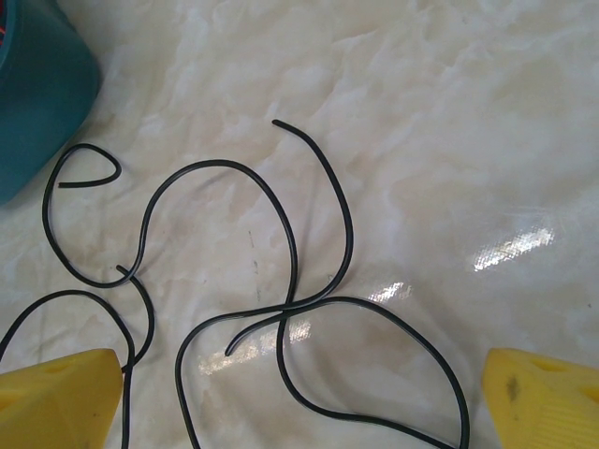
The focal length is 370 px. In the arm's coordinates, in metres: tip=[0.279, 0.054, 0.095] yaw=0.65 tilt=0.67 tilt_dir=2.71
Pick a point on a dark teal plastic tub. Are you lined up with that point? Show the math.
Dark teal plastic tub: at (49, 69)
Spot straight below the gripper: (363, 324)
Offset right in the image ~ -0.161 m
Offset up in the image ~ 0.135 m
Image right, in the arm's axes = (cos(yaw), sin(yaw)) = (cos(0.65), sin(0.65)) = (0.796, 0.605)
Image up, in the arm's axes = (-sin(yaw), cos(yaw)) = (-0.605, 0.796)
Move = offset right * image right + offset up * image up = -0.161 * (0.796, 0.605) + 0.135 * (-0.605, 0.796) = (-0.210, 0.010) m
Target = tip + move = (0.279, 0.054) + (-0.210, 0.010) = (0.069, 0.064) m
Distance to move = sqrt((-0.210)**2 + 0.010**2) = 0.210 m
Lined up (within 0.02 m)? 0.210 >= 0.02, so no
